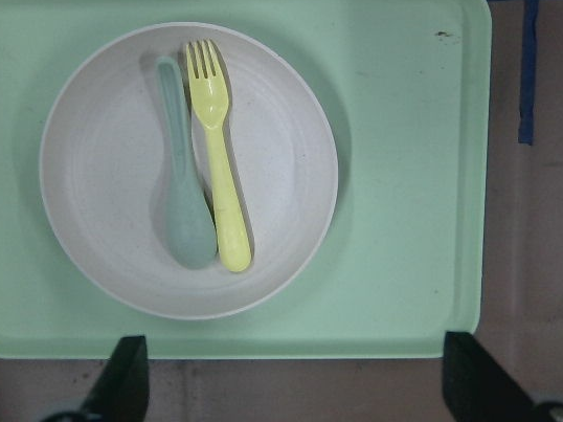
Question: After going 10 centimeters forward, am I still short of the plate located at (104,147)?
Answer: yes

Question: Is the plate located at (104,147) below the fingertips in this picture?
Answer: no

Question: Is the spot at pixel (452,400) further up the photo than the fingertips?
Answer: no

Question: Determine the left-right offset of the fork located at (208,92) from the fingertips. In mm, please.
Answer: left by 45 millimeters

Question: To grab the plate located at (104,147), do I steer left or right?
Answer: left

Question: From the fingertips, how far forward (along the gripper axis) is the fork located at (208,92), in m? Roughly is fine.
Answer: about 0.18 meters

